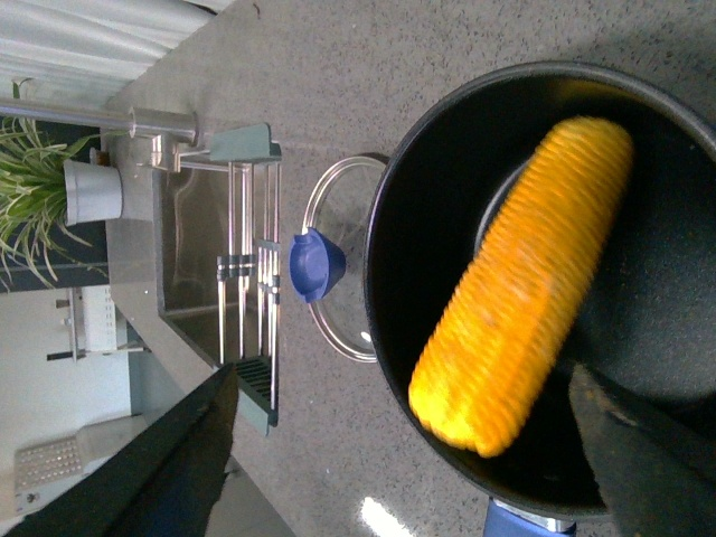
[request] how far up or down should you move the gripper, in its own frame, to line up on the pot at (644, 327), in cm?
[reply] The up/down move of the end effector in its own frame that lines it up with the pot at (644, 327) is 5.3 cm down.
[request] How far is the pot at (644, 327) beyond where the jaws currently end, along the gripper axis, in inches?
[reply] Roughly 3.5 in ahead of the tips.
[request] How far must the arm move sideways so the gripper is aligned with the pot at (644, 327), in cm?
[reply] It's 12.3 cm to the right.
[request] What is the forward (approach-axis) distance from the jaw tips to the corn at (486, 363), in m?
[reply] Something like 0.063 m.
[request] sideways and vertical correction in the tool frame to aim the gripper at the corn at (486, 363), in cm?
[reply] To center the corn at (486, 363) on the tool axis, the gripper moves 4.4 cm to the right and 5.2 cm down.
